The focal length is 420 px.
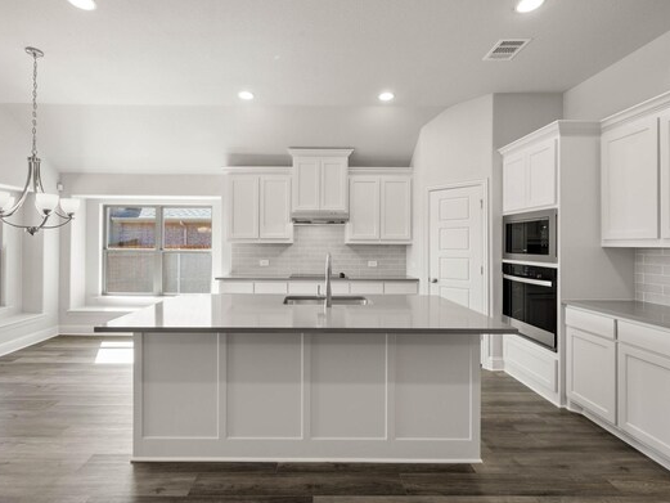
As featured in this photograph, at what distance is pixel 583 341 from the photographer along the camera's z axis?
10.6ft

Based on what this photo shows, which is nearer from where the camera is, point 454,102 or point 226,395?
point 226,395

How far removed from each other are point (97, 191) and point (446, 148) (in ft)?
15.9

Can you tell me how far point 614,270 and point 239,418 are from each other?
3.04 metres

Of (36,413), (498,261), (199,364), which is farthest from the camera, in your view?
(498,261)

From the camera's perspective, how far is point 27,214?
17.8 feet

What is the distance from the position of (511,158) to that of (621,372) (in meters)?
2.15

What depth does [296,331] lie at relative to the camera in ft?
7.06

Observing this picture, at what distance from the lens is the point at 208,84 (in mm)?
3982

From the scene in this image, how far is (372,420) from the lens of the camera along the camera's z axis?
2576 mm

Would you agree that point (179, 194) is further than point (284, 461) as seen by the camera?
Yes

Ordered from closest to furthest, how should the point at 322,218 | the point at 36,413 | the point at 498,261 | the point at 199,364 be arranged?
1. the point at 199,364
2. the point at 36,413
3. the point at 498,261
4. the point at 322,218

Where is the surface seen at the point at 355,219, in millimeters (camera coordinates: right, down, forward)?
(273, -441, 5737)

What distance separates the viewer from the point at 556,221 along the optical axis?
3452 mm

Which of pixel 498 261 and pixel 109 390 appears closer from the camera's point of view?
pixel 109 390

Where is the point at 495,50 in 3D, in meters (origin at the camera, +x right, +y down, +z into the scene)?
(1.28, -1.61, 3.40)

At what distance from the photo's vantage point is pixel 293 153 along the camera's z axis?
218 inches

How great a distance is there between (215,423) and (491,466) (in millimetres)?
1681

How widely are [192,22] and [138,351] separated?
7.34ft

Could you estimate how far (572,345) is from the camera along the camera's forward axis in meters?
3.35

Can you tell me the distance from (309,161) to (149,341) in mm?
3610

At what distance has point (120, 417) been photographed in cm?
314

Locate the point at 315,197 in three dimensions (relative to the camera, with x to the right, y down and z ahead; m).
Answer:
(-0.26, -0.72, 5.58)
